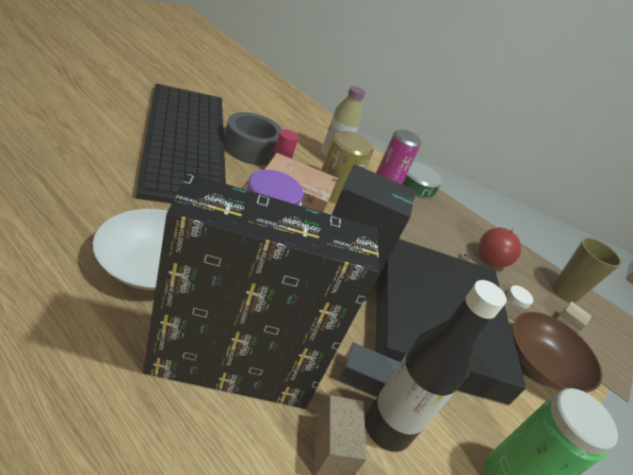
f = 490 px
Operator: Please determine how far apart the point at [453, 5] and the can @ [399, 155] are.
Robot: roughly 214.7 centimeters
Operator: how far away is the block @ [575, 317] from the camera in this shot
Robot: roughly 77.5 centimeters
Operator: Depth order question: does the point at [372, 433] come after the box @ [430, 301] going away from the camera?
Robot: no
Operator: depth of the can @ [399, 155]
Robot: roughly 85.4 centimeters
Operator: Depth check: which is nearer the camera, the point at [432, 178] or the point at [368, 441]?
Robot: the point at [368, 441]
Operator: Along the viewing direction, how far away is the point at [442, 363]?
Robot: roughly 44.9 centimeters
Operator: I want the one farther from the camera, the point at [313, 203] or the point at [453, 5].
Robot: the point at [453, 5]
